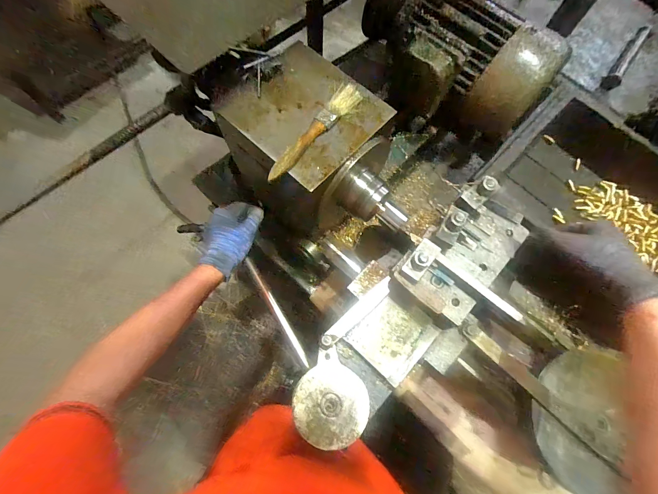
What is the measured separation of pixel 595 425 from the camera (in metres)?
0.408

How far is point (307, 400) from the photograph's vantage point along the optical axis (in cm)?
39.9

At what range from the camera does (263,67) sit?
0.380 metres

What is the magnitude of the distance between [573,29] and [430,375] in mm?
769

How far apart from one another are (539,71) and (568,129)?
0.376 m

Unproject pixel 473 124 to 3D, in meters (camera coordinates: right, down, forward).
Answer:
(0.335, -0.285, 0.728)

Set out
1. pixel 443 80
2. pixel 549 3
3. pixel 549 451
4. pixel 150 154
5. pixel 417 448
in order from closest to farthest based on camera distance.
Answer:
pixel 549 451 → pixel 443 80 → pixel 417 448 → pixel 549 3 → pixel 150 154

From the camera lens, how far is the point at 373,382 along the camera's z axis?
430 millimetres

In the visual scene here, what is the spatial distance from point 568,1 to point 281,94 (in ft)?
2.161

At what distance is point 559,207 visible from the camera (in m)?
0.644

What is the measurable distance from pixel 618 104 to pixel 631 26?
250 millimetres

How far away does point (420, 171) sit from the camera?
2.327 feet

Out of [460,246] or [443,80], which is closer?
[460,246]

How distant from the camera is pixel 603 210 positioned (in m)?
0.634

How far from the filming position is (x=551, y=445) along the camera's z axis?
41.4 cm

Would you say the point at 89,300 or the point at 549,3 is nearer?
the point at 549,3

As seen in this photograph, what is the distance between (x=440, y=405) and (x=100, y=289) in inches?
56.74

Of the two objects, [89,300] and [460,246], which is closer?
[460,246]

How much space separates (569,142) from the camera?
75.0 centimetres

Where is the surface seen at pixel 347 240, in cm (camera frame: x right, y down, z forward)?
(3.2, -1.1, 53.9)

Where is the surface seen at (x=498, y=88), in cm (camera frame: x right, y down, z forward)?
(27.5, -25.8, 50.8)

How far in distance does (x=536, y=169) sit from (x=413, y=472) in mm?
645

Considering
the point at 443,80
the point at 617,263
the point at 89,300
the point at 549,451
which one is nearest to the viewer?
the point at 617,263
